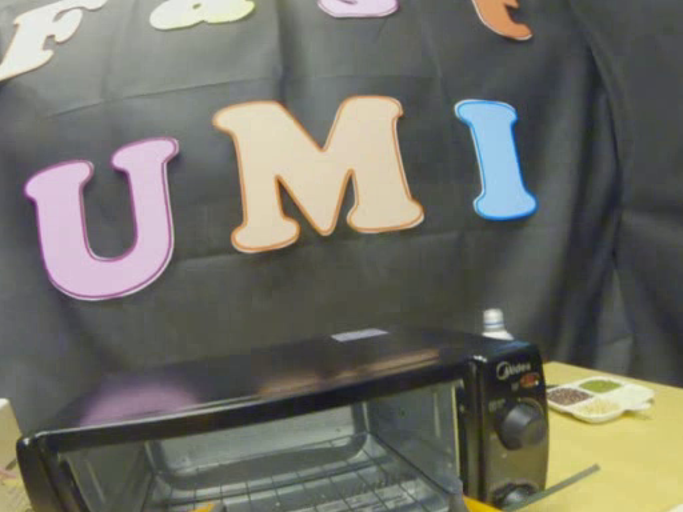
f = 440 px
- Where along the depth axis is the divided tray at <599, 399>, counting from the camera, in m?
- About 0.523 metres.
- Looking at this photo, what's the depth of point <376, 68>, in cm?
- Close to 86.2 centimetres.
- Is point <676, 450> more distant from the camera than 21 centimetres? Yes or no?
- yes
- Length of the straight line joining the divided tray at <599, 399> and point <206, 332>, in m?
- It's about 0.649 metres.
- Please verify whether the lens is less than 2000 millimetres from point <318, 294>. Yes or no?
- yes
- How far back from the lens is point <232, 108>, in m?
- 0.780 metres.
